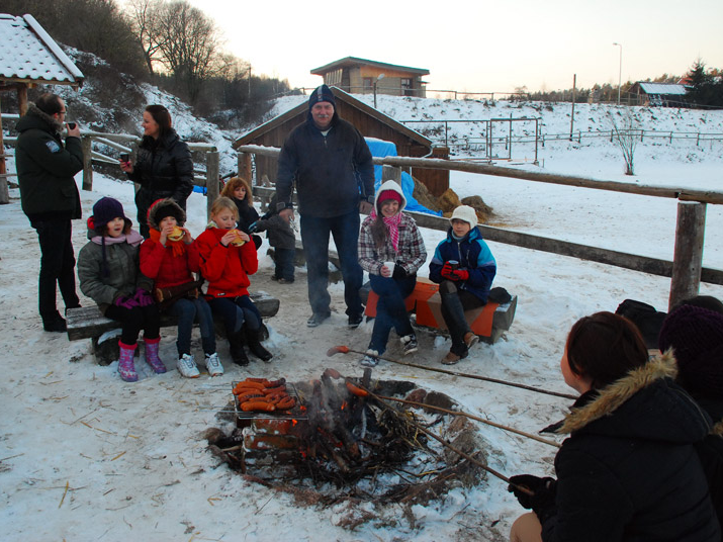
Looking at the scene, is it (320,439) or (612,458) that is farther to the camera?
(320,439)

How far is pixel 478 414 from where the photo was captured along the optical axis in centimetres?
353

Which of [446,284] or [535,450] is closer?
[535,450]

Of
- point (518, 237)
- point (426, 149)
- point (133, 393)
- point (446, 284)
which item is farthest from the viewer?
point (426, 149)

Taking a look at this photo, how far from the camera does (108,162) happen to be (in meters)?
12.5

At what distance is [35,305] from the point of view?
545cm

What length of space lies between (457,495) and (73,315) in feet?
9.85

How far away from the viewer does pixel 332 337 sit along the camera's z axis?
5.01 metres

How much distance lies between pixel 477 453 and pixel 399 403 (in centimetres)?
68

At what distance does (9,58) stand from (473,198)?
1157cm

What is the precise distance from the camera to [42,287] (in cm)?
465

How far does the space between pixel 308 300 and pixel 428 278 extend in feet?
4.21

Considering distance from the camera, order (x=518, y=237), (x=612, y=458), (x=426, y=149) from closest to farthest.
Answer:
(x=612, y=458) < (x=518, y=237) < (x=426, y=149)

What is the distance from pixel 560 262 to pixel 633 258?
124 inches

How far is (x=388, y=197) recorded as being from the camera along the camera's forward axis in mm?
4728

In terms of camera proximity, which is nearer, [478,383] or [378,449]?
[378,449]

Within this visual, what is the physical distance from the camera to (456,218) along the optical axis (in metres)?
4.53

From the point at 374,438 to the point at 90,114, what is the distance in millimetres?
24046

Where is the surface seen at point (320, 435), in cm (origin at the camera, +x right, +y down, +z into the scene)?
(-22, 86, 310)

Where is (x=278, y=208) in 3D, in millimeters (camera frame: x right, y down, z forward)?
(-740, -556, 5295)

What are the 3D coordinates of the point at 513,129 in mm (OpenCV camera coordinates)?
(10552, -9809, 40991)

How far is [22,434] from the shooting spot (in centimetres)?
323

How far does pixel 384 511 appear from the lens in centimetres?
261
